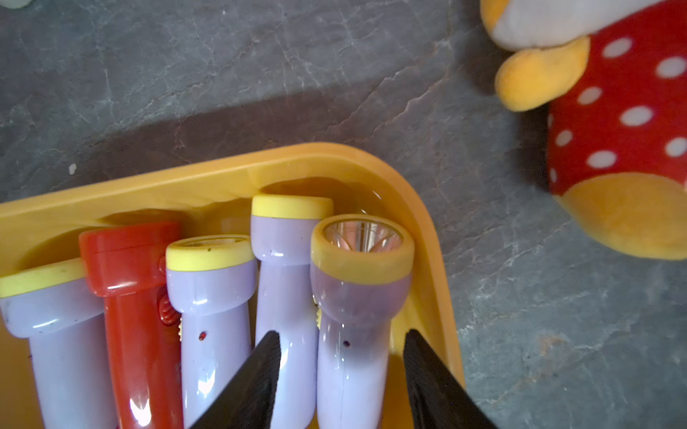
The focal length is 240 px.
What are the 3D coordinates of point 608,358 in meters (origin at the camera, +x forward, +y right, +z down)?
(0.156, 0.175, 0.090)

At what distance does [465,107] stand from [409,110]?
3.8 cm

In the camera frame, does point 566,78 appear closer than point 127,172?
Yes

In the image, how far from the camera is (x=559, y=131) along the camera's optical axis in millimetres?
129

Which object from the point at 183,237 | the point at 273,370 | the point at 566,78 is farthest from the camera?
the point at 183,237

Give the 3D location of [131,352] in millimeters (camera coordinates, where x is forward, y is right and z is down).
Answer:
(128, -110, 71)

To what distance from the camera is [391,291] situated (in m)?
0.095

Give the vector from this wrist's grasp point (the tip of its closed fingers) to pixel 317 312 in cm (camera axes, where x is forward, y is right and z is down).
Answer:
(3.4, -1.2, 0.0)

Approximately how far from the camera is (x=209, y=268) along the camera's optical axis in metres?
0.118

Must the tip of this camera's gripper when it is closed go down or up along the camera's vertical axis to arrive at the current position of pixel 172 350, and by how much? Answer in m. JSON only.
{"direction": "down", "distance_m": 0.022}

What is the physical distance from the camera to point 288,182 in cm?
12.5

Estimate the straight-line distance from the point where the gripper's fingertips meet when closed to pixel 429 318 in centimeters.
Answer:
4.3

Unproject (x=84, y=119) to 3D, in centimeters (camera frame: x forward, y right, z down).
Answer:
(17.1, -18.1, -6.0)

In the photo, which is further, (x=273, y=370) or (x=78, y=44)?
(x=78, y=44)

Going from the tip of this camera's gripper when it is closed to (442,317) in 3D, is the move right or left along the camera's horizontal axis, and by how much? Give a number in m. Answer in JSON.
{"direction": "right", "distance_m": 0.040}

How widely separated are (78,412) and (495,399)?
0.804ft

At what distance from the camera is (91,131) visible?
6.72 inches

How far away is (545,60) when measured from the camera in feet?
0.393

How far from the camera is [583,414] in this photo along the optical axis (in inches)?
6.14

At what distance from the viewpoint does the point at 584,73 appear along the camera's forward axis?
11.8 cm

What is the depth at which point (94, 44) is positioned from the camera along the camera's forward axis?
172 millimetres

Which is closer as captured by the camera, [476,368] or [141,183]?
[141,183]

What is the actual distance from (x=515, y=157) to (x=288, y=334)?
17.5cm

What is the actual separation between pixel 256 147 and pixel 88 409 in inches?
6.57

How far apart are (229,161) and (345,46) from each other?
120 millimetres

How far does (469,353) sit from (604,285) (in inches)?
3.82

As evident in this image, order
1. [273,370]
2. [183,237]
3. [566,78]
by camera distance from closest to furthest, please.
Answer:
[273,370] < [566,78] < [183,237]
